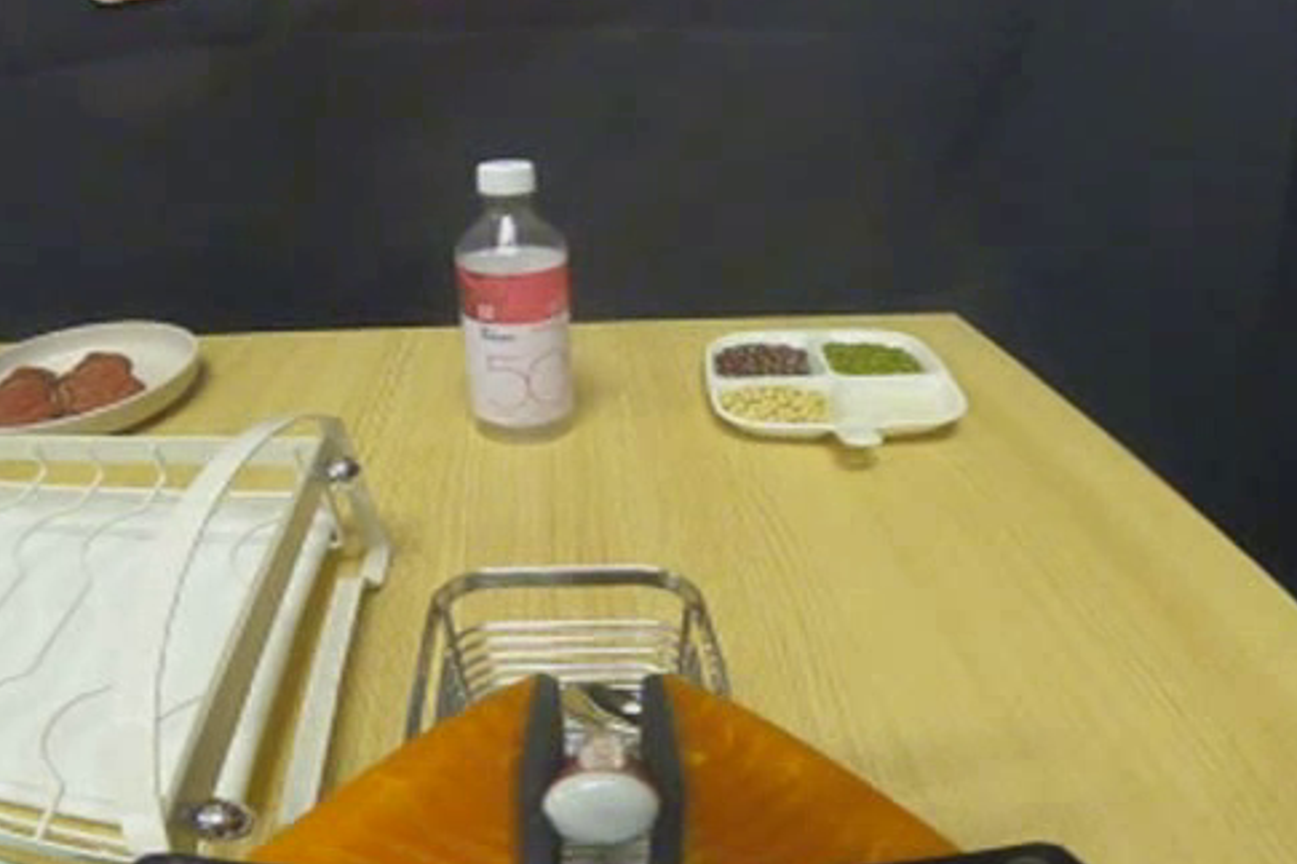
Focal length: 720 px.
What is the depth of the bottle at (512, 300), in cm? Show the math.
Actual span: about 16.6 cm
Edges: (509, 159), (516, 437)
Apparent span = sqrt((516 - 509)^2 + (437 - 159)^2) = 278 px
Depth = focal length * actual span / apparent span = 720 * 16.6 / 278 = 43.0 cm
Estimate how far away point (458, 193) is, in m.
0.64
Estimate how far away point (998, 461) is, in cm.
41.2
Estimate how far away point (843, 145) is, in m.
0.64
